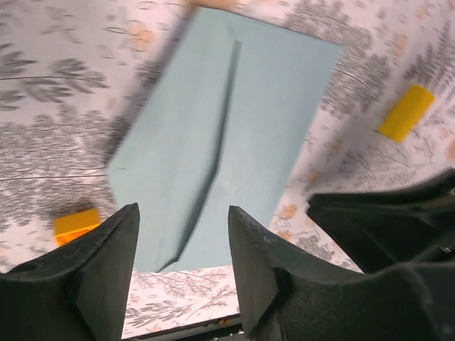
A ruler laid along the envelope would read about twenty-two centimetres.
The real-world distance between the envelope @ (205, 158) and the yellow block @ (413, 105) is approximately twenty centimetres.
